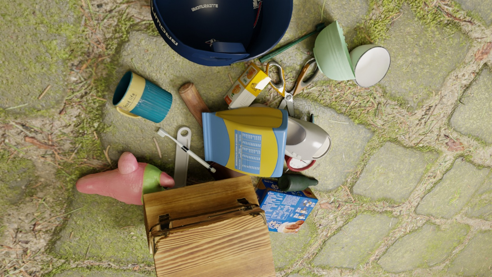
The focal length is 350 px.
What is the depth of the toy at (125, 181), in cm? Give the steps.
Opposite edges: (75, 186), (174, 181)
True span across the view ≈ 24.7 cm
Span in pixels = √((174 - 75)² + (186 - 181)²) = 99 px
Distance from the camera = focal length × true span / span in pixels = 350 × 24.7 / 99 = 87.3 cm
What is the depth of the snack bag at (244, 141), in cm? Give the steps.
Opposite edges: (203, 139), (286, 139)
True span across the view ≈ 20.7 cm
Span in pixels = 286 - 203 = 83 px
Distance from the camera = focal length × true span / span in pixels = 350 × 20.7 / 83 = 87.3 cm
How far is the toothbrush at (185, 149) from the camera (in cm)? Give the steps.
Opposite edges: (157, 129), (215, 172)
True span across the view ≈ 18.5 cm
Span in pixels = √((215 - 157)² + (172 - 129)²) = 72 px
Distance from the camera = focal length × true span / span in pixels = 350 × 18.5 / 72 = 89.9 cm
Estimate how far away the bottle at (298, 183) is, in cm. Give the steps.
Opposite edges: (277, 182), (318, 182)
True span across the view ≈ 13.0 cm
Span in pixels = 318 - 277 = 41 px
Distance from the camera = focal length × true span / span in pixels = 350 × 13.0 / 41 = 111.0 cm
